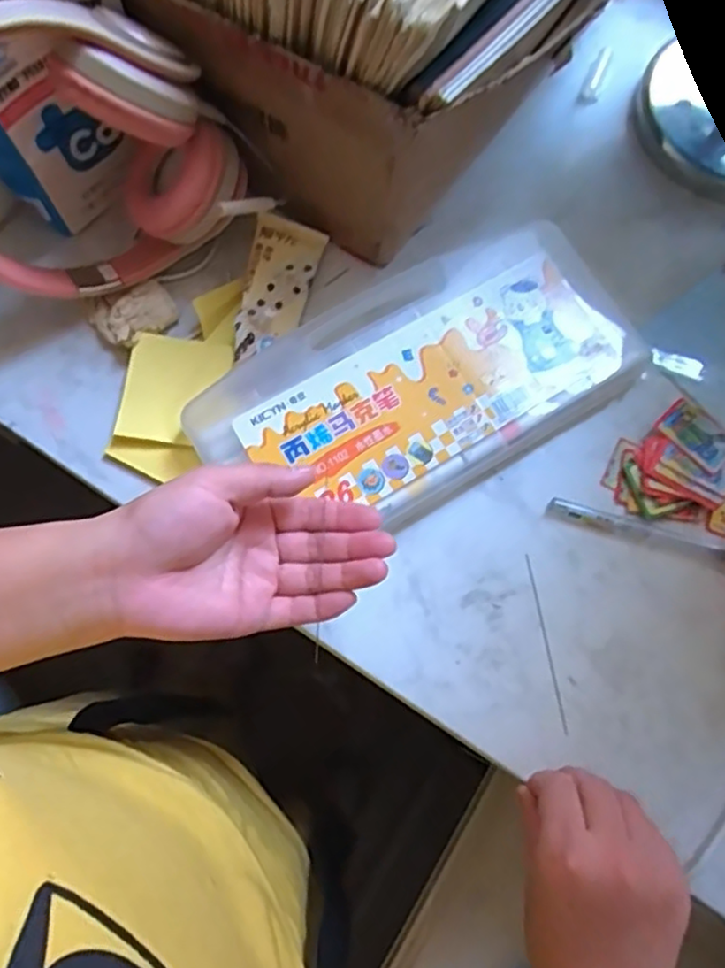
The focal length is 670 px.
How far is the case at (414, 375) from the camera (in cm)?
43.6
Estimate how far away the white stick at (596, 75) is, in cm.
51.7
